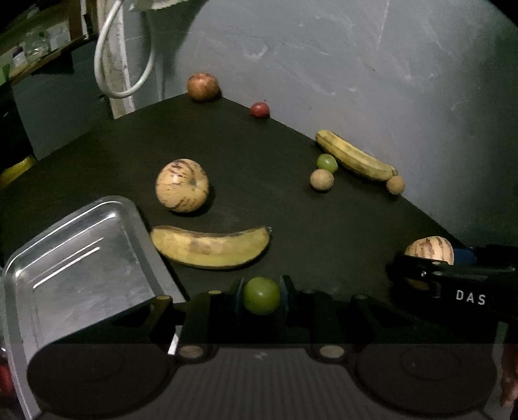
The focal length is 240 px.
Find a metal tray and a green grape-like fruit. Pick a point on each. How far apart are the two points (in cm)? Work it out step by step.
Metal tray: pixel (81, 268), depth ≈ 18.7 cm
Green grape-like fruit: pixel (327, 162), depth ≈ 29.6 cm
Gap in the image plane ≈ 29.3 cm
Depth gap = 29.6 − 18.7 = 10.9 cm
Straight-line distance = √(gap in the image plane² + depth gap²) = √(29.3² + 10.9²) = 31.3 cm
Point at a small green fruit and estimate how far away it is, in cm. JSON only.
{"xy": [261, 299], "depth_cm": 13.6}
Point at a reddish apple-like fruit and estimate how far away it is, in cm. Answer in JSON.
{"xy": [202, 87], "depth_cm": 39.4}
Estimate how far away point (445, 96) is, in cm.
18.7
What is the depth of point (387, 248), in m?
0.239
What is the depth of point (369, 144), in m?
0.303
